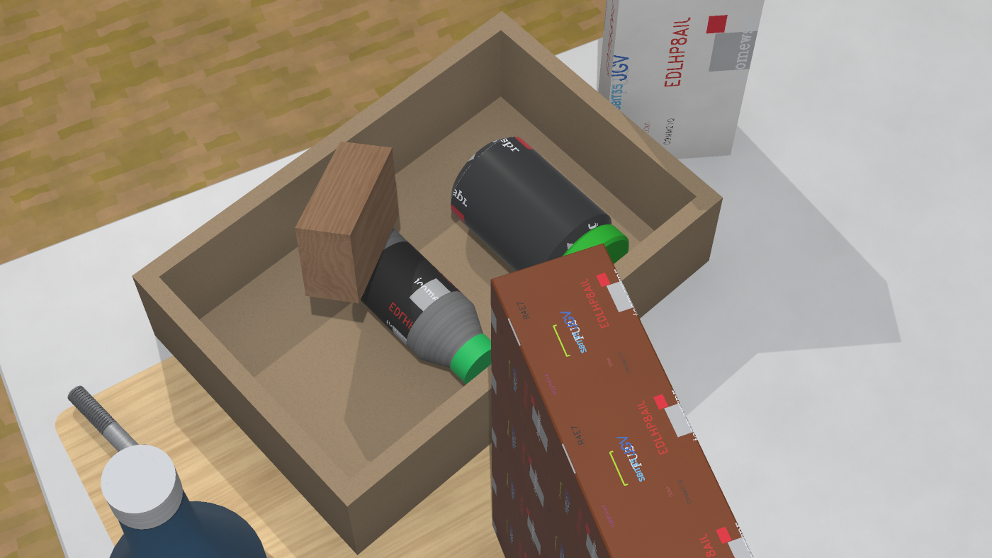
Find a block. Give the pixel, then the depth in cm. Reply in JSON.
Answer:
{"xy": [348, 221], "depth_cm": 92.7}

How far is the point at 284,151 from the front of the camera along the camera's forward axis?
1.975m

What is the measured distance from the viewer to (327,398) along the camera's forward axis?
0.996m

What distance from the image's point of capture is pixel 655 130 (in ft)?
3.477

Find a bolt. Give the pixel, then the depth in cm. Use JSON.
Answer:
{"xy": [100, 418], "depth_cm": 97.7}

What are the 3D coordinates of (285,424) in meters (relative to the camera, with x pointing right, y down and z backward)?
(-0.119, 0.082, -0.908)

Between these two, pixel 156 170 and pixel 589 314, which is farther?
pixel 156 170

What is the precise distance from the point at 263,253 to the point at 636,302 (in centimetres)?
24.0

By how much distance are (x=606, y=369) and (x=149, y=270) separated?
37.8cm

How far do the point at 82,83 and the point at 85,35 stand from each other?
78 mm

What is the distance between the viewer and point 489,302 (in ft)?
3.382

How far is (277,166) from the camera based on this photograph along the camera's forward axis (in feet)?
3.570

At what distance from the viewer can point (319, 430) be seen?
98.5 centimetres

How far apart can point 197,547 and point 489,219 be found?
1.202 ft

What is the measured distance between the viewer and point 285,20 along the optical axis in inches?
81.90

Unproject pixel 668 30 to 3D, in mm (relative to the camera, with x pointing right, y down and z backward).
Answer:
(104, -150, -970)

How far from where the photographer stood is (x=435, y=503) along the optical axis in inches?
37.97

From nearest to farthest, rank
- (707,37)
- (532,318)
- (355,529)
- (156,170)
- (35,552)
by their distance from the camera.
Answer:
(532,318)
(355,529)
(707,37)
(35,552)
(156,170)

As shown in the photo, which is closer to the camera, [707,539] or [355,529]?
[707,539]
